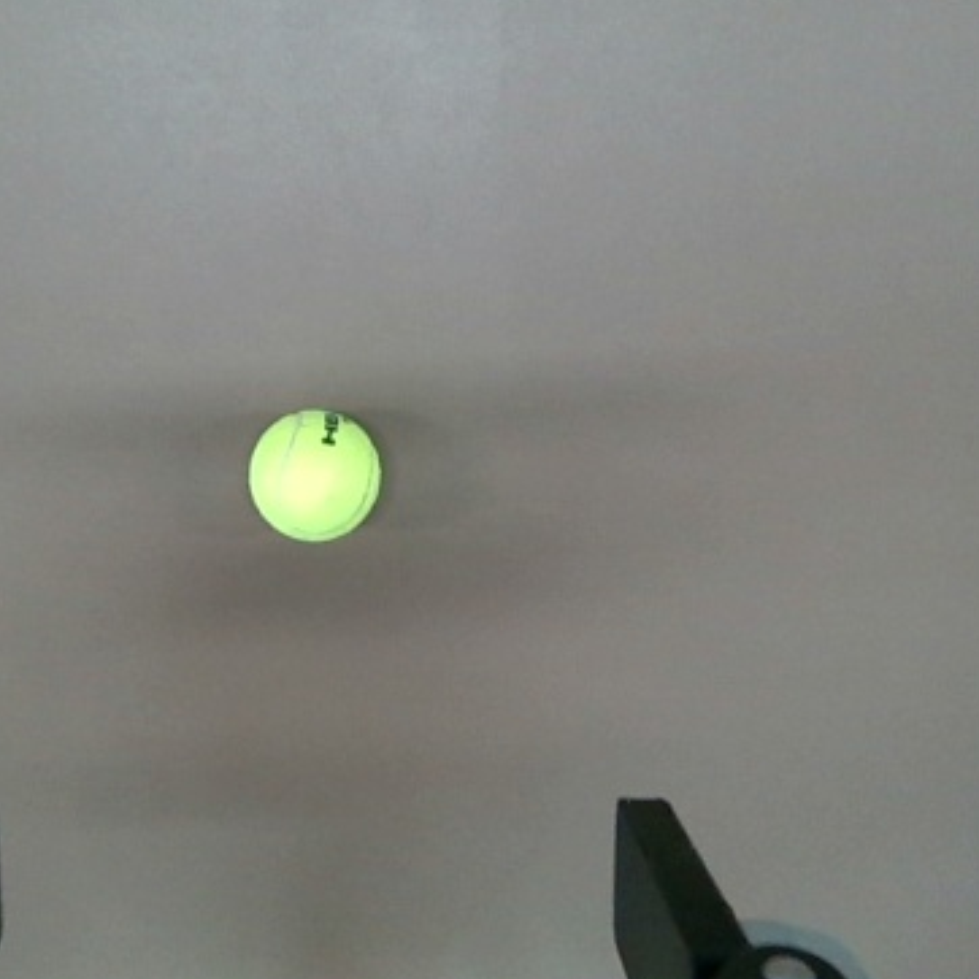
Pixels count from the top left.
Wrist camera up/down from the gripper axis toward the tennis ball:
Up.
